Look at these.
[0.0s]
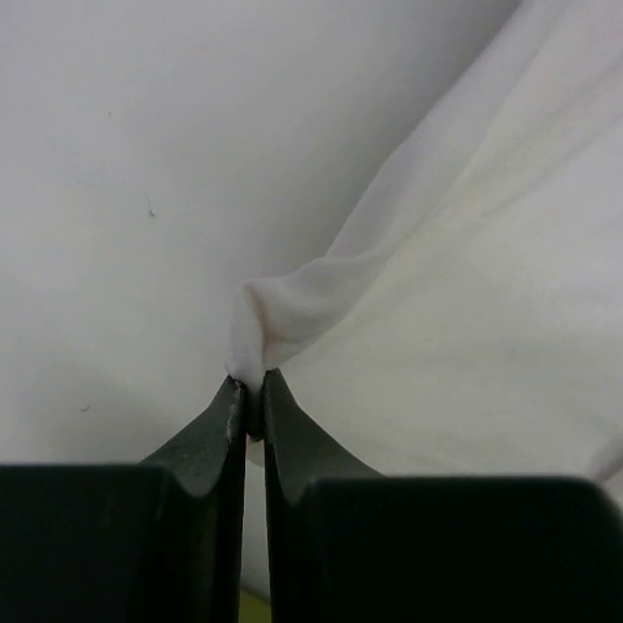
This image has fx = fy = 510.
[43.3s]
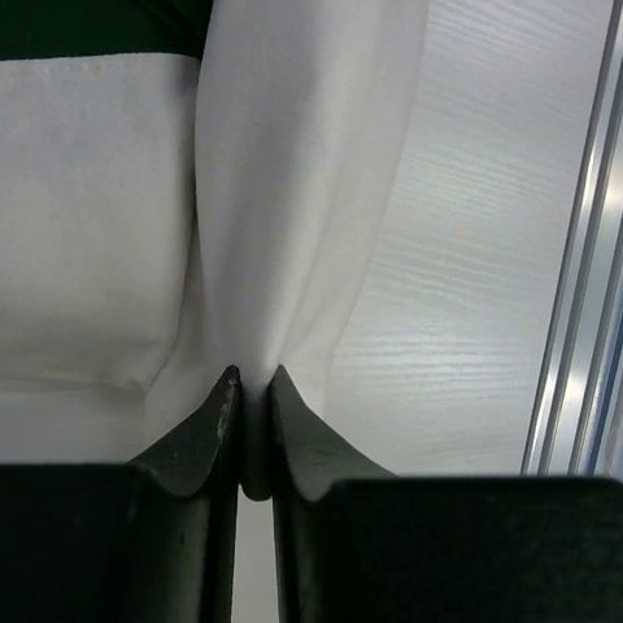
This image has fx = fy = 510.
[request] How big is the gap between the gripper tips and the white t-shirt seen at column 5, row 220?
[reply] The fingertips are 3.4 in from the white t-shirt seen at column 5, row 220.
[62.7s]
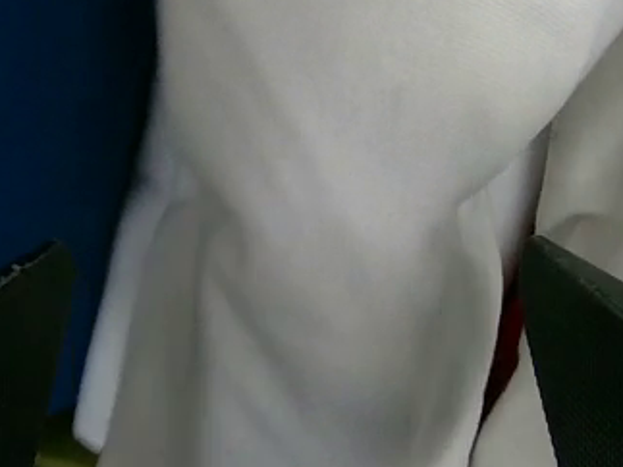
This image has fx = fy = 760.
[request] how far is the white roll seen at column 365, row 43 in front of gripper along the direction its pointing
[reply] Roughly 0.5 in.
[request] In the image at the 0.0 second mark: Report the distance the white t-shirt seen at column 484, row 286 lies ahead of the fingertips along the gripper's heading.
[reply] That'd be 2.5 in.
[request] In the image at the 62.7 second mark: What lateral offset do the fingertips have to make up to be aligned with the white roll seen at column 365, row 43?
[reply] That's 0.5 in to the right.
